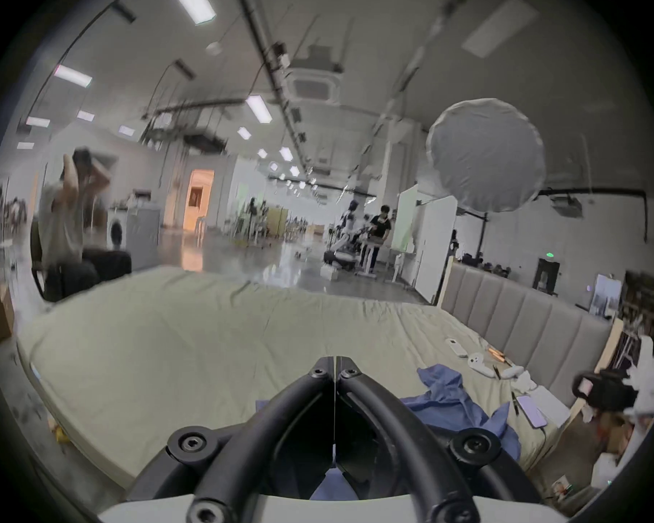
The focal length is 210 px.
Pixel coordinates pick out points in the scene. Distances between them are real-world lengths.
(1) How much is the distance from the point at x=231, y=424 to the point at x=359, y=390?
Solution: ~0.40 m
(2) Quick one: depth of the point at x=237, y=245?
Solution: ~5.04 m
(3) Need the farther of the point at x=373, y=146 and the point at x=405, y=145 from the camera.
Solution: the point at x=373, y=146
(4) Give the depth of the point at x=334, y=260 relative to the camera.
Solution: ~4.32 m
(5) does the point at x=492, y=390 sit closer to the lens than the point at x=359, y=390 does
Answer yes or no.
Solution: no
